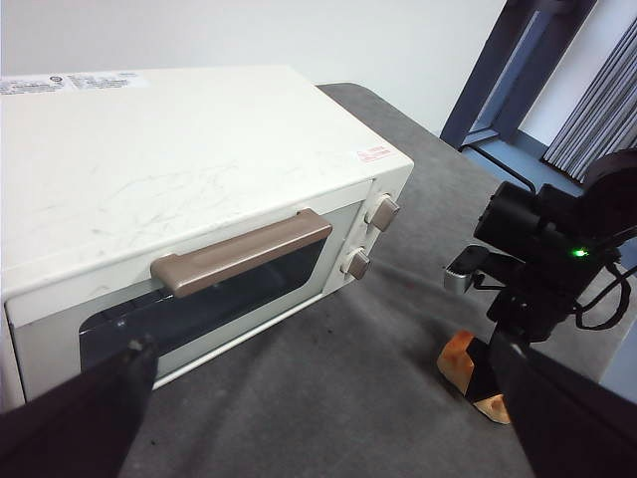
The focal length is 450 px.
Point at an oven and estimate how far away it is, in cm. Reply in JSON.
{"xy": [180, 169], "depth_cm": 32.3}
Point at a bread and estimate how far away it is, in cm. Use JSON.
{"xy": [458, 359], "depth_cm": 50.4}
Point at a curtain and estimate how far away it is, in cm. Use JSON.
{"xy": [597, 100], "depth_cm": 292.5}
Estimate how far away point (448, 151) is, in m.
1.012
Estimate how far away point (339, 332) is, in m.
0.526
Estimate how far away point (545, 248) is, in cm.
39.4
